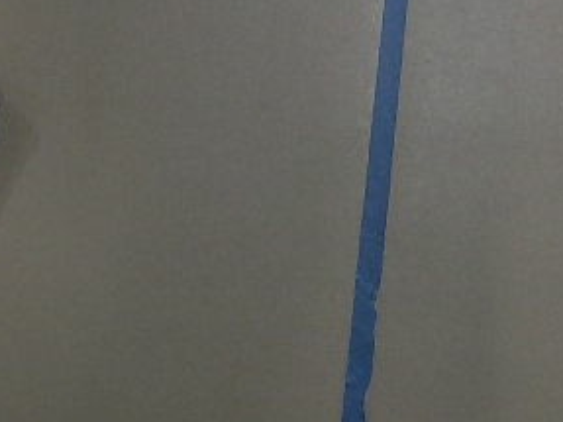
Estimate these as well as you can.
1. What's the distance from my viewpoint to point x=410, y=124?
approx. 15.2 inches
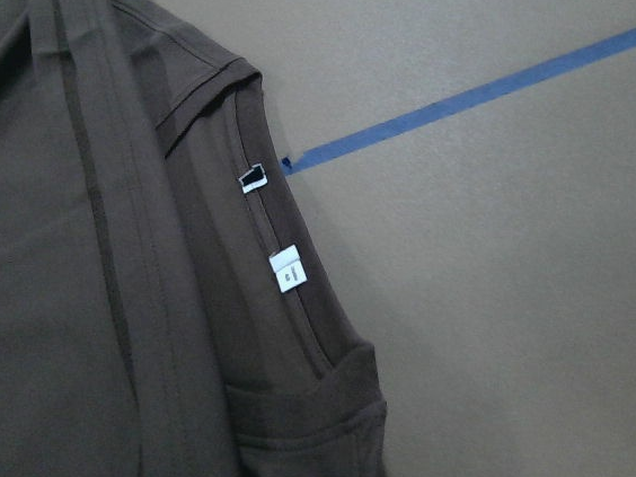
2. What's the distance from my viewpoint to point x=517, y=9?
approx. 10.8 inches
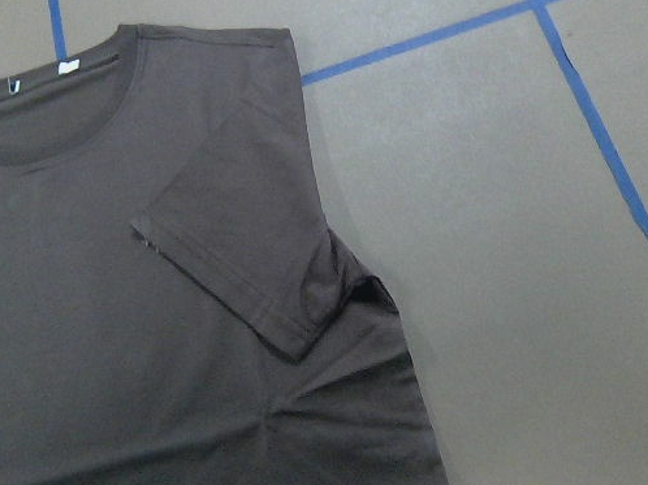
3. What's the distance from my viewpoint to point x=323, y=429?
approx. 15.8 inches
